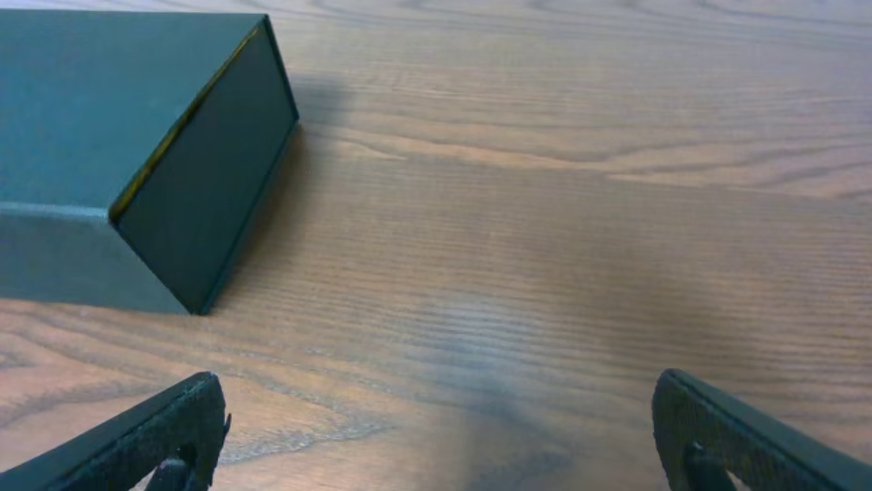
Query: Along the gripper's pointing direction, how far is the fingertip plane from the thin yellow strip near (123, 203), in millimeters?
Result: 98 millimeters
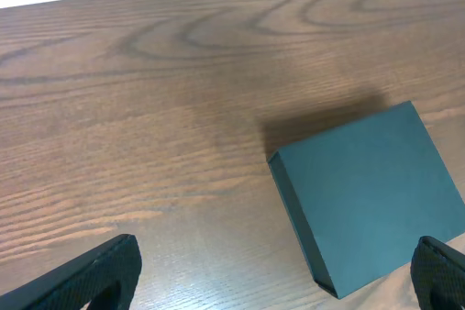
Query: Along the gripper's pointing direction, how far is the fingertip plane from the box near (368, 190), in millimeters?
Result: 230 millimeters
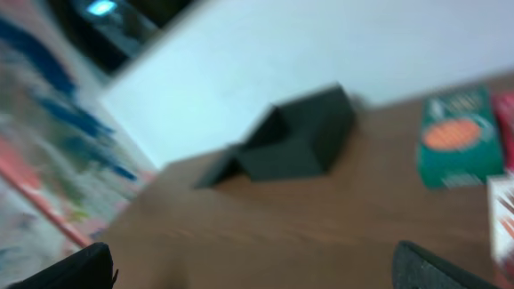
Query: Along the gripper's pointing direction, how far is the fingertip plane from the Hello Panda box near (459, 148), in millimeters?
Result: 235 millimeters
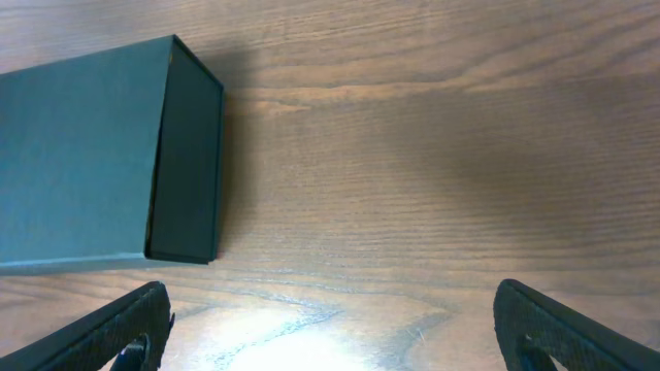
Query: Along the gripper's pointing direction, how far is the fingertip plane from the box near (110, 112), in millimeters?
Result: 185 millimeters
